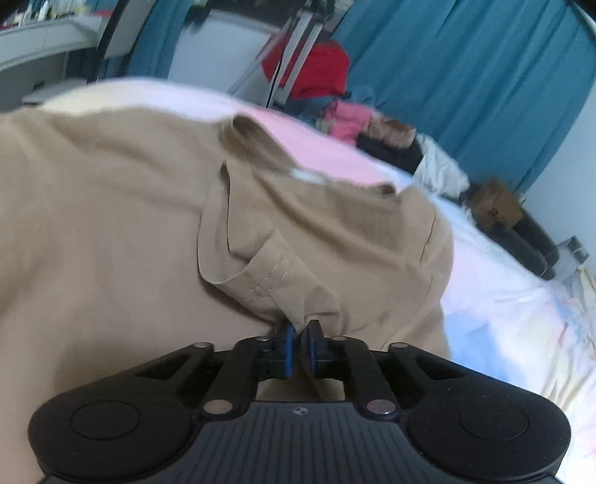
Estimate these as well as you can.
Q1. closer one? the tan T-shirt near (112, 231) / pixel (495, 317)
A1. The tan T-shirt near (112, 231).

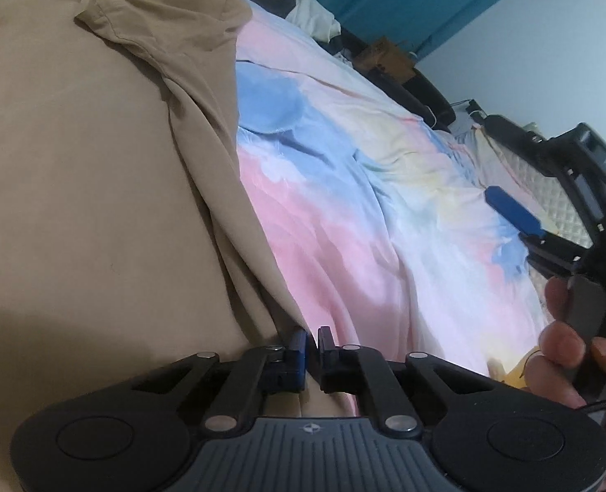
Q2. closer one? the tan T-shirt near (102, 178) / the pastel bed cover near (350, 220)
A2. The tan T-shirt.

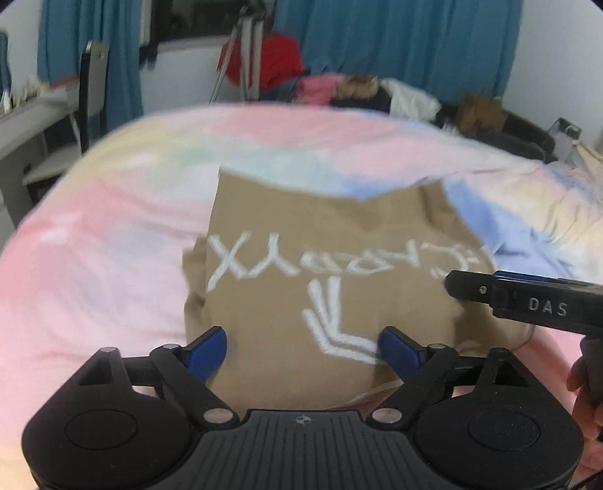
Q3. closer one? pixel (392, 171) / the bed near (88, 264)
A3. The bed near (88, 264).

